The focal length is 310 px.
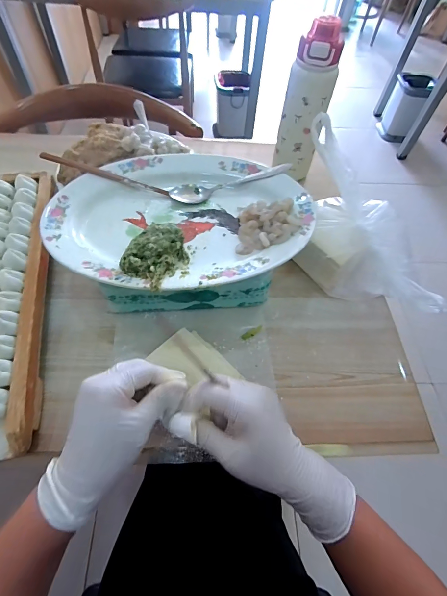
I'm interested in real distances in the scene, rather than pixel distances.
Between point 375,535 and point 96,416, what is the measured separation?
26.4cm

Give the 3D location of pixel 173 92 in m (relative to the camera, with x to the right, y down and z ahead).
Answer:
(-0.260, -1.065, 1.619)

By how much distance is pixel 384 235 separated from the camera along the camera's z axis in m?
0.426

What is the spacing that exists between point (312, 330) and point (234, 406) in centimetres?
22.0

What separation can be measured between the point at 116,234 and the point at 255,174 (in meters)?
0.222

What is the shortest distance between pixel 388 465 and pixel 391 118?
208.3 centimetres

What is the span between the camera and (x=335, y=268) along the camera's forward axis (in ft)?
1.468

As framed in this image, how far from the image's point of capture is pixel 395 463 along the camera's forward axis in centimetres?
129.9

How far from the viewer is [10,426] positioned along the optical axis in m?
0.327

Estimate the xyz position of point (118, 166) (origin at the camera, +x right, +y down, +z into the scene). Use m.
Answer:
(-0.154, -0.193, 0.459)

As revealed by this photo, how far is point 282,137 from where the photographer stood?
55.7cm

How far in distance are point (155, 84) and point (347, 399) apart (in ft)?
6.013

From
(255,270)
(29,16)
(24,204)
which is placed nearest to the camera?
(255,270)

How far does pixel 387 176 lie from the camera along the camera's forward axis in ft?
6.919

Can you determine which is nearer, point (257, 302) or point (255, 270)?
point (255, 270)

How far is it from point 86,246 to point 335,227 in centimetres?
33.9

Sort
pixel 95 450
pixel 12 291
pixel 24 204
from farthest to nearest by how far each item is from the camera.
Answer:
pixel 24 204, pixel 12 291, pixel 95 450

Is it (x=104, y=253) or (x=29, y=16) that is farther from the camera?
(x=29, y=16)

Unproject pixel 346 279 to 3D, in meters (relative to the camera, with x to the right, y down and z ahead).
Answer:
(0.182, -0.027, 0.462)

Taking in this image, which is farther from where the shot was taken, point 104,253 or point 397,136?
point 397,136

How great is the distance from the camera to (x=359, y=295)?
46.9cm

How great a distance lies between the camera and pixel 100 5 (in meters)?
1.298

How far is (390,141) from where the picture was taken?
2.078 meters
